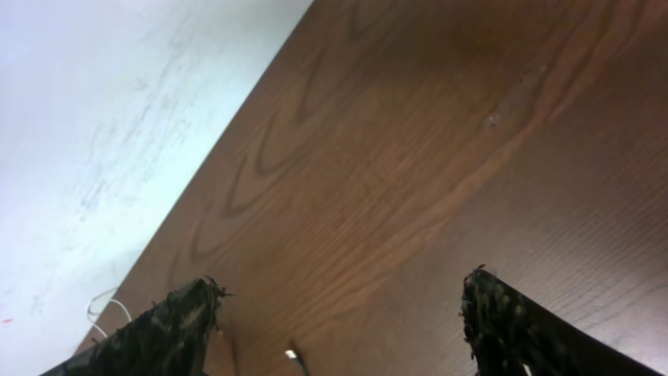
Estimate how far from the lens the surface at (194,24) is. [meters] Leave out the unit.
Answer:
0.409
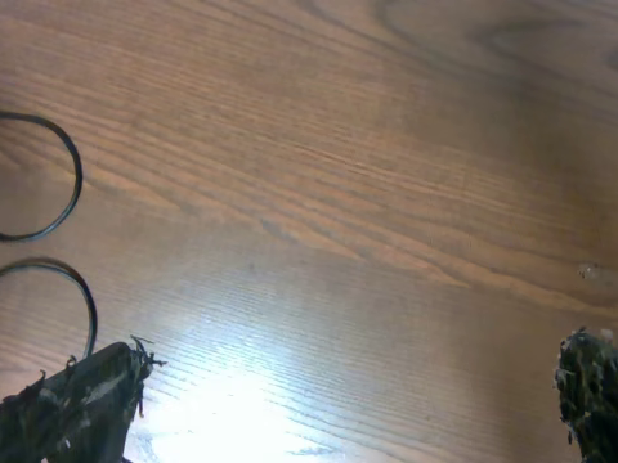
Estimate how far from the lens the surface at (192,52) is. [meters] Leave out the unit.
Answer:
0.418
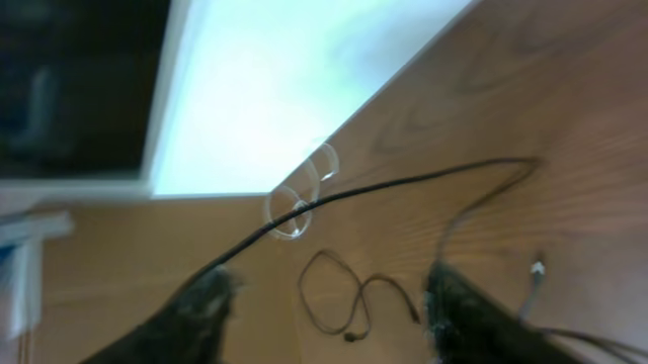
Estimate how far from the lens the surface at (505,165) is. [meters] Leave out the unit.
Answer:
0.438
